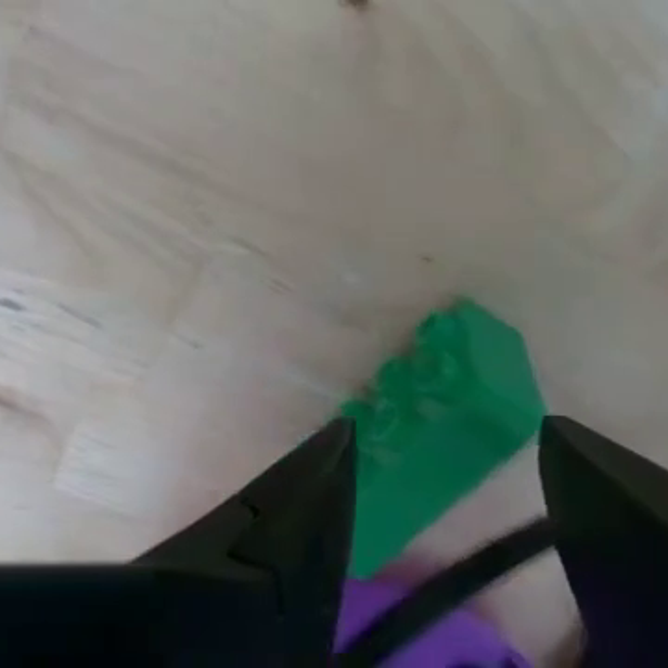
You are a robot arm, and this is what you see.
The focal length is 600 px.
Question: what is distance of the green block near <449, 411> to the camera
I need it in inches. Format: JSON
Answer: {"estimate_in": 5}

